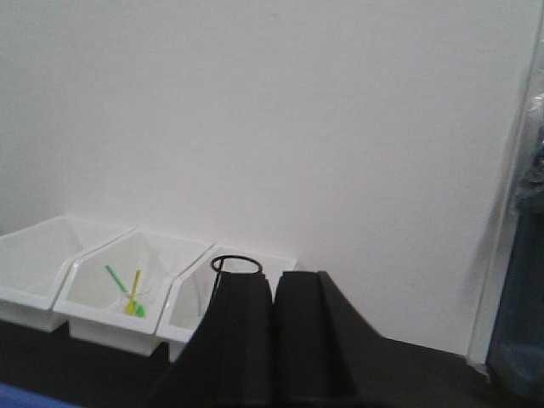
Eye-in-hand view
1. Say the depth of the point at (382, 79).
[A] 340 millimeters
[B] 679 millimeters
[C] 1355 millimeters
[B]
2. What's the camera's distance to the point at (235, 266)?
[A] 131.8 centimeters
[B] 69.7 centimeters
[B]
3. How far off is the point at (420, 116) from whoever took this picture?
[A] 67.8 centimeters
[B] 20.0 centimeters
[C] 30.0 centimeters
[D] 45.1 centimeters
[A]
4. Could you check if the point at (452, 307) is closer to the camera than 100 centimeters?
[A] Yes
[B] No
[A]
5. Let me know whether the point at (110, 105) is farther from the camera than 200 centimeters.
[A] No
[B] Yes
[A]
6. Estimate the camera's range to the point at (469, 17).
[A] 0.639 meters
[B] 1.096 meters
[A]
